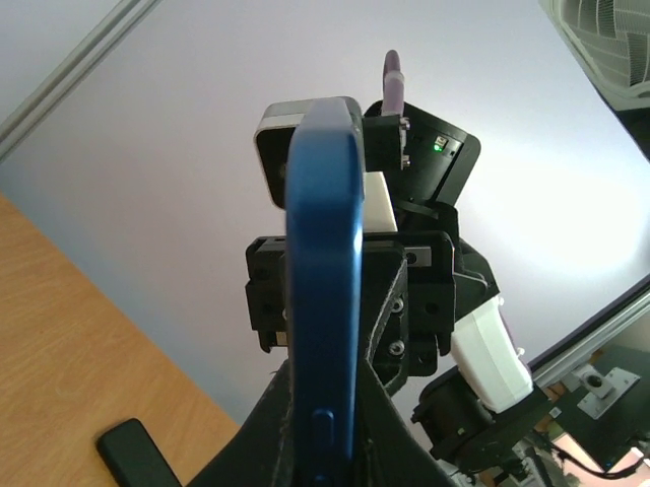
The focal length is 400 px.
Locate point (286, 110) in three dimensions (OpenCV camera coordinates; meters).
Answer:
(-0.014, -0.053, 0.162)

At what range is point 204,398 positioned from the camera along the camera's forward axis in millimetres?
738

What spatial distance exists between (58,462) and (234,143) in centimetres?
52.1

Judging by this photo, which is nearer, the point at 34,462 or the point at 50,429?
the point at 34,462

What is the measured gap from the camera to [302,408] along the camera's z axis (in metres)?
0.062

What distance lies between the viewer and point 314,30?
0.674 m

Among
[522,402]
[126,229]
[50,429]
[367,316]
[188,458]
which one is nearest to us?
[367,316]

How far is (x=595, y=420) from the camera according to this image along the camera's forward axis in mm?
727

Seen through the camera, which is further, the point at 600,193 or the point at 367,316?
the point at 600,193

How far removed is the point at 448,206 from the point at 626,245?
0.705m

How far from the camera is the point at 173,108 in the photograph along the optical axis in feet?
2.283

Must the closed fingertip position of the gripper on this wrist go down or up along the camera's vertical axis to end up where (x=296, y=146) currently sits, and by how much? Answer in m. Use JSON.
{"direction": "up", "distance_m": 0.047}

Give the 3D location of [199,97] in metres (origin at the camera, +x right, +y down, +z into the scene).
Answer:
(-0.214, -0.250, 0.693)

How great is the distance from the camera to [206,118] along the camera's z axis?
70.1 centimetres

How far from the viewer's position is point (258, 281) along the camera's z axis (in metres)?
0.193

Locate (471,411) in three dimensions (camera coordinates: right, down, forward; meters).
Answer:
(0.159, 0.182, 0.419)

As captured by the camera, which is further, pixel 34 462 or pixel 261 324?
pixel 34 462

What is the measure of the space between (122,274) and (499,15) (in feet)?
2.692

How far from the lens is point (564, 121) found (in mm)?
714

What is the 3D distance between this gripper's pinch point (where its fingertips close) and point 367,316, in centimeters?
5.2

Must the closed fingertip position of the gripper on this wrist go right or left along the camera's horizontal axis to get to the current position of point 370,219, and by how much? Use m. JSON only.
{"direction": "right", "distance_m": 0.023}

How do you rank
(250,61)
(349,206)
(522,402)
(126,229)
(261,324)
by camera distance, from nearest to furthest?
(349,206) → (261,324) → (522,402) → (250,61) → (126,229)

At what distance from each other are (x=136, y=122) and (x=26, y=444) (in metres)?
0.509

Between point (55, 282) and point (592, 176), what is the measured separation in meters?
0.959

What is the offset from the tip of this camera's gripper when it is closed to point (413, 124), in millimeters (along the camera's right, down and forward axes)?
(53, -102, 137)

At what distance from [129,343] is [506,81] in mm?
801

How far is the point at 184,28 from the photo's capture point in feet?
2.195
